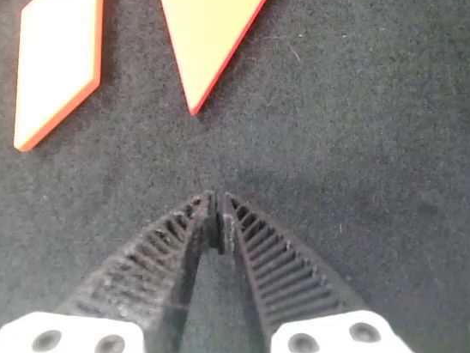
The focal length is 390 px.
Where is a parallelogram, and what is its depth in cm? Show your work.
Location: (61, 42)
Endpoints: (18, 47), (101, 52)
Size in pixels = √((101 - 18)² + (52 - 47)²) = 83 px
True size ≈ 2.7 cm
Distance = focal length × true size / size in pixels = 390 × 2.7 / 83 = 12.7 cm
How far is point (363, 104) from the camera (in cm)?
13.6
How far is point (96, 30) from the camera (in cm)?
13.1
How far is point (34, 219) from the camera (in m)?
0.131
